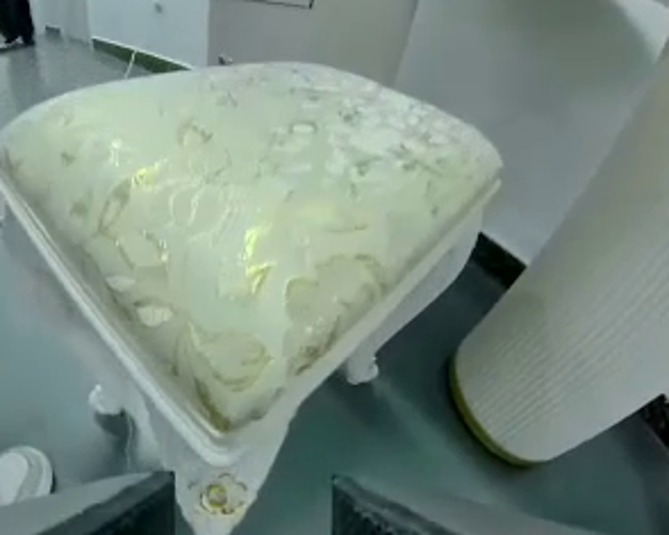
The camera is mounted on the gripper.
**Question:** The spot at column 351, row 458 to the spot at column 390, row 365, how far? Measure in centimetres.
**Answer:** Roughly 19.9 cm.

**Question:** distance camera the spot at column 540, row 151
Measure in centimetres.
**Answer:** Roughly 78.4 cm.

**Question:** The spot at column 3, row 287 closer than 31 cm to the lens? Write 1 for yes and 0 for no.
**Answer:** 0

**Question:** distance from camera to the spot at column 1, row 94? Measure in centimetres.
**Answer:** Roughly 117.7 cm.

